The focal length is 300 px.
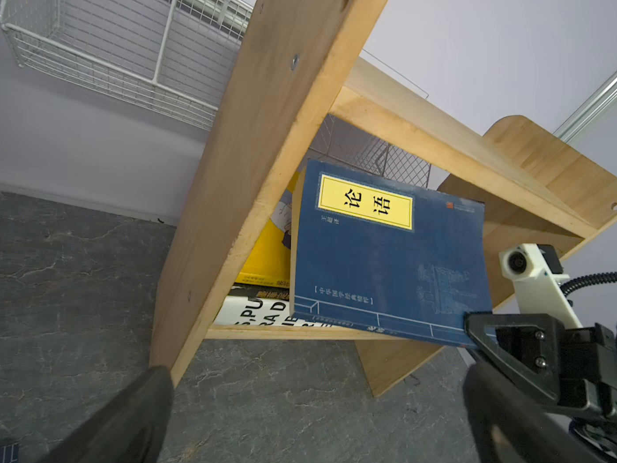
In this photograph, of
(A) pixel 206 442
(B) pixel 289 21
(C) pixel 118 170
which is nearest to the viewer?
(B) pixel 289 21

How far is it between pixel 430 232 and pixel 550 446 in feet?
0.725

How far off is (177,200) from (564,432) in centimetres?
63.7

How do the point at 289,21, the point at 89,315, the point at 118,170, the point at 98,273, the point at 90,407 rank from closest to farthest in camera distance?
the point at 289,21 < the point at 90,407 < the point at 89,315 < the point at 98,273 < the point at 118,170

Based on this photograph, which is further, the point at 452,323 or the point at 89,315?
the point at 89,315

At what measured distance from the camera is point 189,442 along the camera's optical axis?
0.389 meters

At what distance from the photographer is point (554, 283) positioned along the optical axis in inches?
11.08

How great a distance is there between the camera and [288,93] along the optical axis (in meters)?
0.162

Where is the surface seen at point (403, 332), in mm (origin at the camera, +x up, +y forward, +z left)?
(-71, 230, -73)

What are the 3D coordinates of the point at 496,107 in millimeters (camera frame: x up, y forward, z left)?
(252, 627, -409)

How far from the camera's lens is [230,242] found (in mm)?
204

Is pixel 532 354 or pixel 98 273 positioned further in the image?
pixel 98 273

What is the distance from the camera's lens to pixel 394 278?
9.62 inches

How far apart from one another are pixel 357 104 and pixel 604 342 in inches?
10.28

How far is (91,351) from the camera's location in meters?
0.398

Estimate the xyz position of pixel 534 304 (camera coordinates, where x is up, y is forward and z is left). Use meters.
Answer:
(-0.066, 0.294, -0.223)

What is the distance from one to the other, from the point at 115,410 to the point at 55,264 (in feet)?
1.609

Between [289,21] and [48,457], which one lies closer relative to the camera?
[48,457]

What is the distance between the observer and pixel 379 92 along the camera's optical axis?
19.3 centimetres

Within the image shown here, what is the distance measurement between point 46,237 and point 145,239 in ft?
0.446

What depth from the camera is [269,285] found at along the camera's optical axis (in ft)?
0.849

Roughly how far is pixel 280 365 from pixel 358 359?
177mm

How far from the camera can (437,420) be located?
61.0cm
